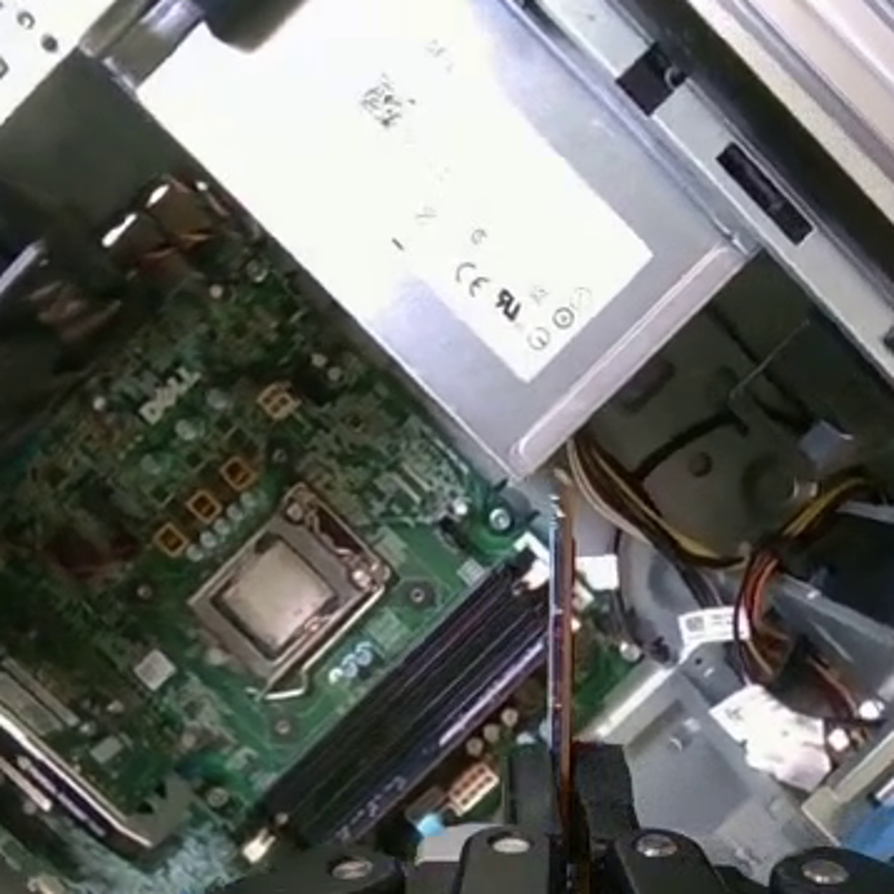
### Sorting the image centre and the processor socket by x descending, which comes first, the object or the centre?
the centre

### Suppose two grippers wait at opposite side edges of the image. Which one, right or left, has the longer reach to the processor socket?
right

